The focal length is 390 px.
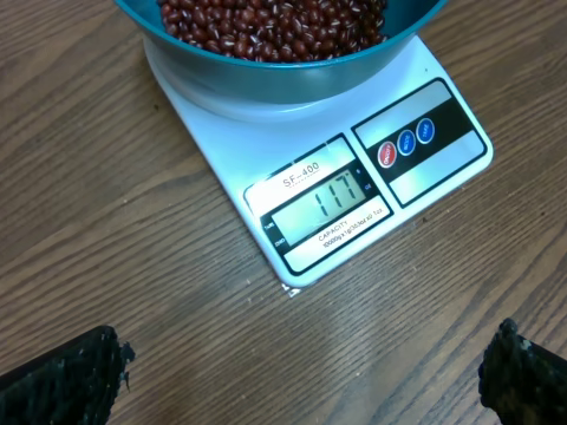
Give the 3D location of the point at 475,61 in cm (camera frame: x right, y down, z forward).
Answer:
(13.3, -10.5, 25.6)

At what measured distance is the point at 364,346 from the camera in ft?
0.705

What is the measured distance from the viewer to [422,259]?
0.226 m

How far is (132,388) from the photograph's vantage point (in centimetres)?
21.1

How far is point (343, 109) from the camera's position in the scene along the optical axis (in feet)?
0.732

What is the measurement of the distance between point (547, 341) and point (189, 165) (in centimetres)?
24.0

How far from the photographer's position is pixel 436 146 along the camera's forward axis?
22.3 centimetres

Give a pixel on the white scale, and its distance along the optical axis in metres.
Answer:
(321, 177), 0.217 metres

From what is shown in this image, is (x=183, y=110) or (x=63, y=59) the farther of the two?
(x=63, y=59)

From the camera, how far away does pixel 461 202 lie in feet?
0.766

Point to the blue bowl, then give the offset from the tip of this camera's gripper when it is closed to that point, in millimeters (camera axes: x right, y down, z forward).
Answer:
(285,77), offset (-5, -87, 54)

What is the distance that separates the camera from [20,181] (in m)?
0.238

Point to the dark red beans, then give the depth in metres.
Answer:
(274,24), 0.195 metres

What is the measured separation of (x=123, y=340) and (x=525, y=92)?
0.298 m

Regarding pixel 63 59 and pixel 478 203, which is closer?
pixel 478 203

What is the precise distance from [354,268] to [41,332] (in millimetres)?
178

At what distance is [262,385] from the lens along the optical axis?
8.31 inches

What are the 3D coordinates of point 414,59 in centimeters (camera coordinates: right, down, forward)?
(8.0, -9.4, 23.0)

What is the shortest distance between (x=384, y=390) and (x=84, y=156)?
0.736 ft

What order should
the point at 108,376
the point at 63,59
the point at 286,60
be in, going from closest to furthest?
the point at 108,376
the point at 286,60
the point at 63,59
